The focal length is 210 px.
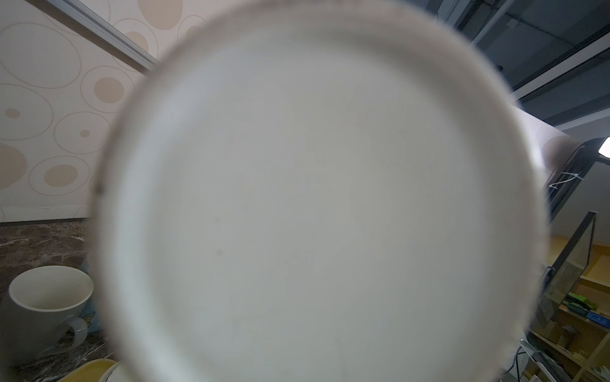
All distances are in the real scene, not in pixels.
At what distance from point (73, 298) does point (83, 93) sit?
1.297 ft

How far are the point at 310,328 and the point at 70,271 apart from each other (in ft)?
1.514

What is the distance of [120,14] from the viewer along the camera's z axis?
1.429 ft

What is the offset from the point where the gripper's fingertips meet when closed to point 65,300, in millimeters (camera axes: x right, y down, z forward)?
(-354, 102, 225)

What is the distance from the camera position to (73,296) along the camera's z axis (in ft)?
1.059

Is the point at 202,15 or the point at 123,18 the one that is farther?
the point at 202,15

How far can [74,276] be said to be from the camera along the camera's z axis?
1.095ft

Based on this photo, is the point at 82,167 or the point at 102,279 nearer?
the point at 102,279

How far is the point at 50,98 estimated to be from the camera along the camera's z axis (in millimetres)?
422

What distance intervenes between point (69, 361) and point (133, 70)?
54.7cm

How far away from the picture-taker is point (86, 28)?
0.387 meters

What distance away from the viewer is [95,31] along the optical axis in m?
0.396

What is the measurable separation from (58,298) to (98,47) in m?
0.444

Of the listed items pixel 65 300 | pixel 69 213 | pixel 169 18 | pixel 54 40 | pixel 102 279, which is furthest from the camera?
pixel 69 213

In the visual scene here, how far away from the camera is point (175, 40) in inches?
21.60

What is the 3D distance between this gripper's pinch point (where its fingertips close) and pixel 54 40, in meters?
0.614

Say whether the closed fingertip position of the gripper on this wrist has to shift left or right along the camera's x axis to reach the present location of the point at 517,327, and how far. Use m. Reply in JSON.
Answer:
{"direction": "right", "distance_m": 0.071}

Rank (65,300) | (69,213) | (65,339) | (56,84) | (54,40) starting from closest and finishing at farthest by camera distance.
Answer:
(65,300) < (65,339) < (54,40) < (56,84) < (69,213)

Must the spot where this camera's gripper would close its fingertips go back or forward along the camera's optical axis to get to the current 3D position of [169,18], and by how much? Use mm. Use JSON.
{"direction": "forward", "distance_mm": 418}

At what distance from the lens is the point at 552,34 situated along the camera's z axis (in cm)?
213.0

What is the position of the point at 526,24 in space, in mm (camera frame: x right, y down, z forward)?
(2284, -1589, 2173)

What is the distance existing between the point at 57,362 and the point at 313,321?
49.1cm

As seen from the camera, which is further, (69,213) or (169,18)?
(69,213)

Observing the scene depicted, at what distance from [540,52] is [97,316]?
3.845 metres

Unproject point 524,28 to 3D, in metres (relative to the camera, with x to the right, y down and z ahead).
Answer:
(2.297, -1.572, 2.207)

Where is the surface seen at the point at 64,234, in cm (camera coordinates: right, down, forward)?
(-55.4, 9.3, 49.6)

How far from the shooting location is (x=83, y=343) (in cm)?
35.3
